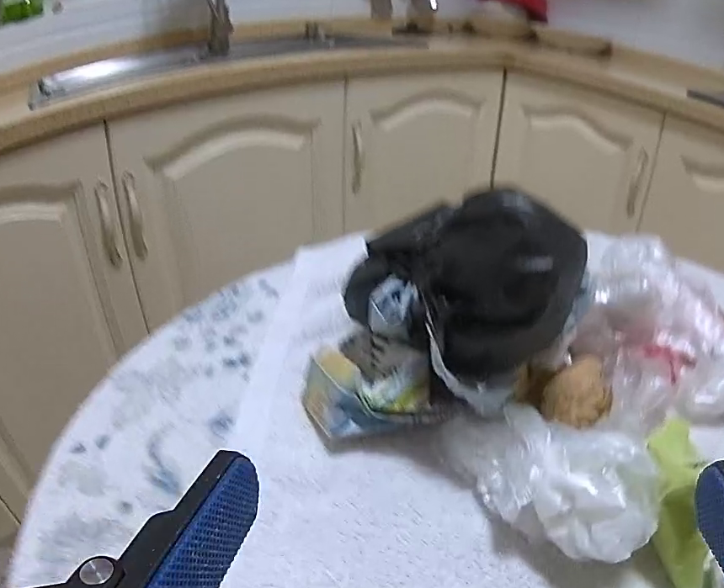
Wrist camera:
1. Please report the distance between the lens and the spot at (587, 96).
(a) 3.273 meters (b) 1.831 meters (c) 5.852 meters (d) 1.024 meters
d
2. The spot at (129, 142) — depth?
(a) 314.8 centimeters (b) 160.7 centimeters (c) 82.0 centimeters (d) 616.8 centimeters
c
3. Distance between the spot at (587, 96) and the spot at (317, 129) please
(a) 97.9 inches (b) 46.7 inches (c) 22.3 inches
c
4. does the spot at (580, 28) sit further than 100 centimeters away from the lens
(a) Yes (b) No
a
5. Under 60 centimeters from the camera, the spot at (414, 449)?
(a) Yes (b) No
a
